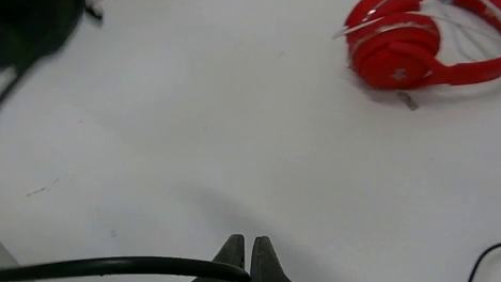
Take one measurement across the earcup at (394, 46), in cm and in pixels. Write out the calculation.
Actual size ≈ 7.3 cm
Edges: (393, 14), (397, 88)
Size in the image = sqrt((397 - 393)^2 + (88 - 14)^2) = 74 px
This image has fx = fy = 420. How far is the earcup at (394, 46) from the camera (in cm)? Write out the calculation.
Distance from the camera = focal length * actual size / size in the image = 420 * 7.3 / 74 = 41.4 cm
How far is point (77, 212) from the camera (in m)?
0.447
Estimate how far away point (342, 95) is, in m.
0.471
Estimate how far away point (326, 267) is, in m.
0.360
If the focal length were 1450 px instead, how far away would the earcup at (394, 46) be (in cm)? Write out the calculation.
Distance from the camera = focal length * actual size / size in the image = 1450 * 7.3 / 74 = 143.0 cm
